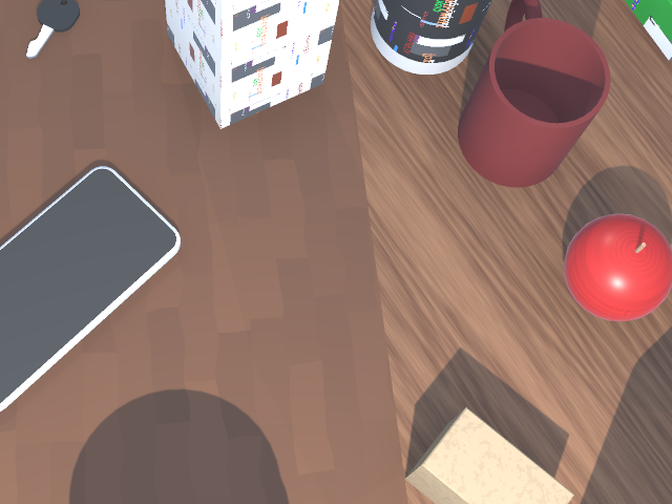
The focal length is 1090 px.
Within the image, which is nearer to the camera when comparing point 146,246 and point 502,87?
point 146,246

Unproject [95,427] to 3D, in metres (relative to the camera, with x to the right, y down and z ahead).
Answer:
(-0.131, 0.096, 0.593)

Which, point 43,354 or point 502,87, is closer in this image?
point 43,354

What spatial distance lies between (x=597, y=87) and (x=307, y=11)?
6.73 inches

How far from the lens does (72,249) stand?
61.7 cm

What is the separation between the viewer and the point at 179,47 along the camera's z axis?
0.664 m

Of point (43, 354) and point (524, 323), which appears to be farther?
point (524, 323)

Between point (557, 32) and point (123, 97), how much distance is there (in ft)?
0.853

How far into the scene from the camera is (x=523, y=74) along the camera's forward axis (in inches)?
26.30

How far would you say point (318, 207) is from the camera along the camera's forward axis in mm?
650

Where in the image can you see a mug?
[541, 88]

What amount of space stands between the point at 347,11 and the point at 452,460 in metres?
0.302

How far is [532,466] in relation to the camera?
557mm

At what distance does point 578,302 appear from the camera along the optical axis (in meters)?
0.629

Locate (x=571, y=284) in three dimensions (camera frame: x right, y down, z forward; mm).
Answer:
(134, 18, 620)

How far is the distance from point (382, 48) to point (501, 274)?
16.1cm

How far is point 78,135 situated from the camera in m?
0.649

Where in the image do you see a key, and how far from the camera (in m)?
[53, 21], 0.669 m

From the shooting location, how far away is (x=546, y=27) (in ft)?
2.026
